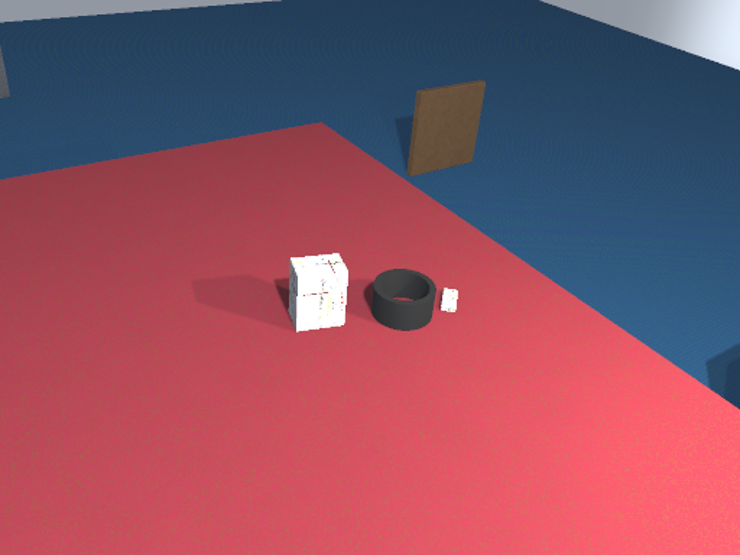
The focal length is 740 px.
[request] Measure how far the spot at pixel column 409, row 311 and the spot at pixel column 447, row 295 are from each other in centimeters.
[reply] 11.2 centimeters
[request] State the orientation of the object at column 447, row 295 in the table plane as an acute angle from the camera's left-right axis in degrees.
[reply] 80°
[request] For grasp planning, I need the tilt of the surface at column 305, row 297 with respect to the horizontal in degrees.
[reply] 90°
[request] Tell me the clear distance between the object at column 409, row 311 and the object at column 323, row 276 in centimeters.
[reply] 4.9 centimeters
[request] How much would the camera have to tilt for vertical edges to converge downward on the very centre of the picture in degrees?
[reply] 56°
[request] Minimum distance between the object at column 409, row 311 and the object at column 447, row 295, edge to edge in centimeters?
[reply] 1.4 centimeters
